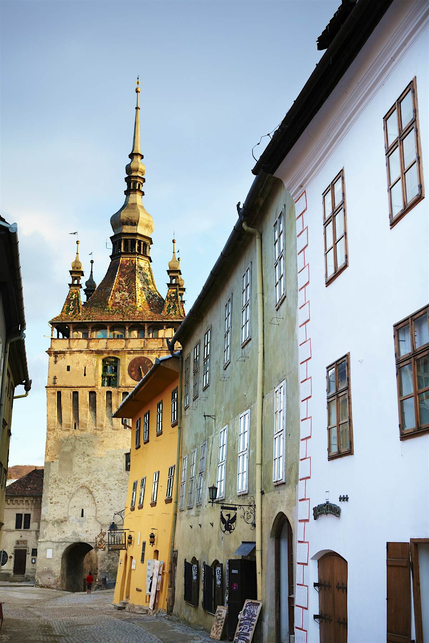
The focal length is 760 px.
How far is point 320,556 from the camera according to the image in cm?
978

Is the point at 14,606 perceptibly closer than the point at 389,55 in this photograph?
No

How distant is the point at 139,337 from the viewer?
200 ft

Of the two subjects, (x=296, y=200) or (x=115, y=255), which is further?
(x=115, y=255)

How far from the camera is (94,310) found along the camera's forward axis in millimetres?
62281

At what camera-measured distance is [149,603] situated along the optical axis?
25250 millimetres

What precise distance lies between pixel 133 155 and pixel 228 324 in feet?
190

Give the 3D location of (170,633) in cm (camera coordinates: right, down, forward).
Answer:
(-105, 748, 1831)

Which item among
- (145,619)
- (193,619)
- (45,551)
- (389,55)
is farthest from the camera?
(45,551)

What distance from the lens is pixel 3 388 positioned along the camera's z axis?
21.2 metres

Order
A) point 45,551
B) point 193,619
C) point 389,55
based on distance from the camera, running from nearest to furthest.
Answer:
point 389,55, point 193,619, point 45,551

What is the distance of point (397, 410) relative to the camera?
7.56m

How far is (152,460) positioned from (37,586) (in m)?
30.0

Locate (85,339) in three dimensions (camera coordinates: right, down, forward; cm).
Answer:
(-1010, 145, 6012)

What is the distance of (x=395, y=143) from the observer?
8062 millimetres

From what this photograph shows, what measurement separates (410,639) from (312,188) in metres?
6.42

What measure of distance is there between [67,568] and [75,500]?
199 inches

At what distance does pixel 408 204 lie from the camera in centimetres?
757

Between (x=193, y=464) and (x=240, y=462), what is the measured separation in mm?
6677

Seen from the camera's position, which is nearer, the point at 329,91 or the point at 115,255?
the point at 329,91

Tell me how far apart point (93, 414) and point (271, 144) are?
1946 inches

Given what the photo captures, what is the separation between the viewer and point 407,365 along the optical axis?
744 centimetres

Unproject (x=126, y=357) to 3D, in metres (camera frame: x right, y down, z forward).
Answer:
(-6.86, 2.77, 59.56)
